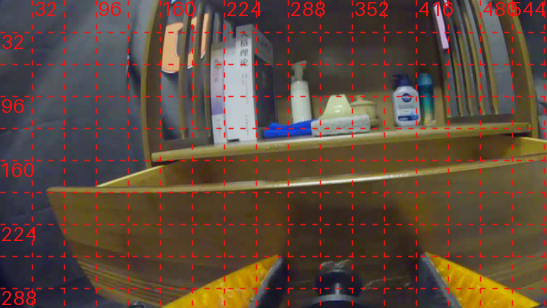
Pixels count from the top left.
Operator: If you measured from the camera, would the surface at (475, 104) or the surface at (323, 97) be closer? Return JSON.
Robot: {"result": "surface at (475, 104)"}
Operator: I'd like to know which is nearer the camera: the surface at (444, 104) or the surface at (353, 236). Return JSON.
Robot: {"result": "surface at (353, 236)"}
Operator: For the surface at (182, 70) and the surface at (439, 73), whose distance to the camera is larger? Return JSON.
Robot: {"result": "surface at (439, 73)"}
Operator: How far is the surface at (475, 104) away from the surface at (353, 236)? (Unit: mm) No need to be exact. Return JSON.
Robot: {"result_mm": 450}
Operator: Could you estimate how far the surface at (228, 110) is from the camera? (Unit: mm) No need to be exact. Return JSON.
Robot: {"result_mm": 534}
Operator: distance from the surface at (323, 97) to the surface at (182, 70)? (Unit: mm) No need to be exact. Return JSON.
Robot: {"result_mm": 349}
